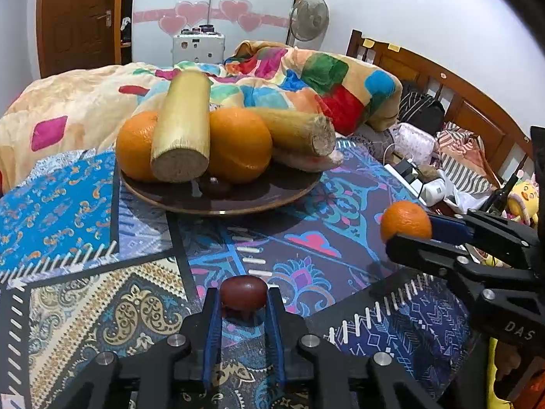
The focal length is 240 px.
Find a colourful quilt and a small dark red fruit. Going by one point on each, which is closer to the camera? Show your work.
Colourful quilt: at (76, 109), depth ≈ 37.5 cm
Small dark red fruit: at (244, 293), depth ≈ 12.0 cm
Comparison: 12.0 < 37.5
Answer: small dark red fruit
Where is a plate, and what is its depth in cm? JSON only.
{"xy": [281, 185], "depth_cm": 20.2}
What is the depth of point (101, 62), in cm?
154.9
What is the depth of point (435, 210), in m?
0.577
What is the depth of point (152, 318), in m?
0.124
